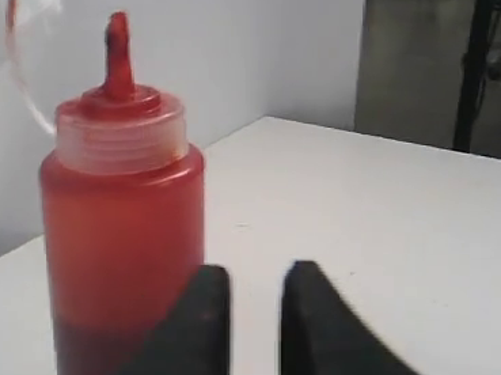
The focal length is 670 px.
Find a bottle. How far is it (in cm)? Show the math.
Pixel: (120, 257)
Edge pixels: (43, 214), (204, 201)
Span in the image = √((204 - 43)² + (214 - 201)²) = 162 px
Actual span ≈ 6.8 cm
Depth = focal length · actual span / span in the image = 670 · 6.8 / 162 = 28.1 cm
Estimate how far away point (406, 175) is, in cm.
66.8
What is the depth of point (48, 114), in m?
0.515
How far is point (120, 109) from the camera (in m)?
0.269
